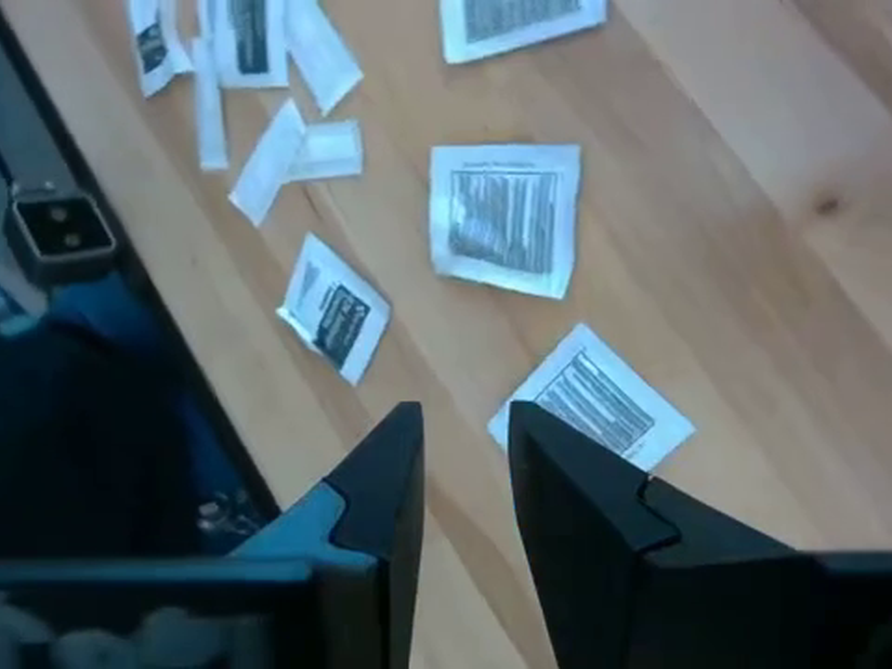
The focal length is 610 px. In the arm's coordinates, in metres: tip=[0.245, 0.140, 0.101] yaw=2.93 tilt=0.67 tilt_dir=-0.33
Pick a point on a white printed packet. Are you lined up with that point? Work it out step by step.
White printed packet: pixel (504, 184)
Where the gripper would land, going straight down: (667, 312)
Offset right in the image ≈ -0.059 m
Offset up in the image ≈ 0.037 m
Image right, in the arm's axes = (cos(yaw), sin(yaw)) = (cos(2.93), sin(2.93)) = (-0.978, 0.210)
Image up, in the arm's axes = (-sin(yaw), cos(yaw)) = (-0.210, -0.978)
Move = offset right × image right + offset up × image up = -0.059 × (-0.978, 0.210) + 0.037 × (-0.210, -0.978) = (0.050, -0.049) m
Target = tip + move = (0.245, 0.140) + (0.050, -0.049) = (0.295, 0.091) m
Length of the move = √(0.050² + (-0.049)²) = 0.070 m
Lined up (within 0.02 m)? 0.070 ≥ 0.02, so no
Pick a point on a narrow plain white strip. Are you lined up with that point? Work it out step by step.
Narrow plain white strip: pixel (264, 170)
Where the gripper would land, going straight down: (667, 312)
Offset right in the image ≈ -0.184 m
Offset up in the image ≈ 0.040 m
Image right, in the arm's axes = (cos(yaw), sin(yaw)) = (cos(2.93), sin(2.93)) = (-0.978, 0.210)
Image up, in the arm's axes = (-sin(yaw), cos(yaw)) = (-0.210, -0.978)
Move = offset right × image right + offset up × image up = -0.184 × (-0.978, 0.210) + 0.040 × (-0.210, -0.978) = (0.172, -0.078) m
Target = tip + move = (0.245, 0.140) + (0.172, -0.078) = (0.417, 0.062) m
Length of the move = √(0.172² + (-0.078)²) = 0.189 m
Lined up (within 0.02 m)? 0.189 ≥ 0.02, so no
